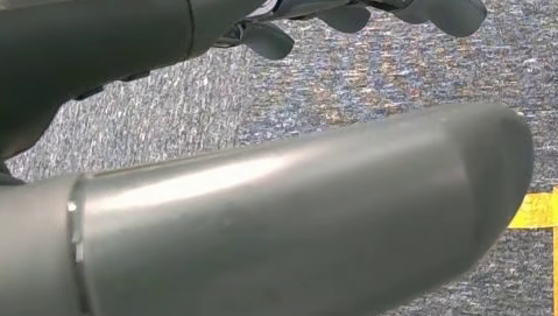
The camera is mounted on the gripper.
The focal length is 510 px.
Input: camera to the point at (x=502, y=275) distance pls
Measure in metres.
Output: 0.437 m
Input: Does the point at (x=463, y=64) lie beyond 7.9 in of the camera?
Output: yep
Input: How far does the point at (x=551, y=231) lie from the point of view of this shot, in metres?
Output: 0.426 m
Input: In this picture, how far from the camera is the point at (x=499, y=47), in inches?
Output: 18.7 in
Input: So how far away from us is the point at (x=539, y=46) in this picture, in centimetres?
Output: 45.8 cm
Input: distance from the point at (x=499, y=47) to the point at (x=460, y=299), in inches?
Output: 9.7 in
